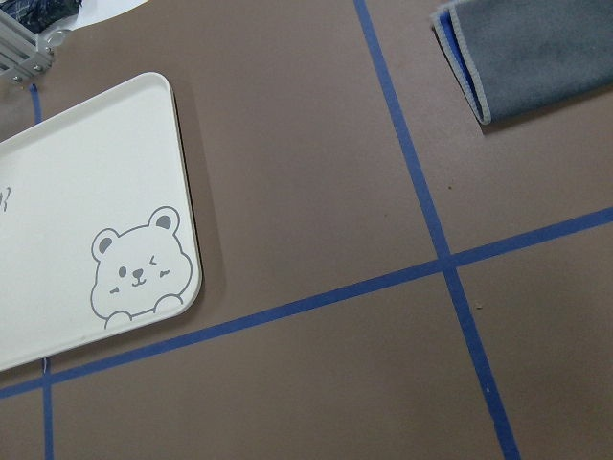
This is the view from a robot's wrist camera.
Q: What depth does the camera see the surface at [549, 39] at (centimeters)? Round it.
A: approximately 34 centimeters
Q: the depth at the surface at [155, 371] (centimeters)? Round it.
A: approximately 39 centimeters
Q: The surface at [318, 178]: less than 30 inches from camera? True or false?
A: true
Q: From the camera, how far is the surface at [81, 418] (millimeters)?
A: approximately 406 millimeters
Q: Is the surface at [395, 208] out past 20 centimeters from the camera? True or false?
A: true
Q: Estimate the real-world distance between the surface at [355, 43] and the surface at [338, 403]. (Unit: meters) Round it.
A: approximately 0.31 meters
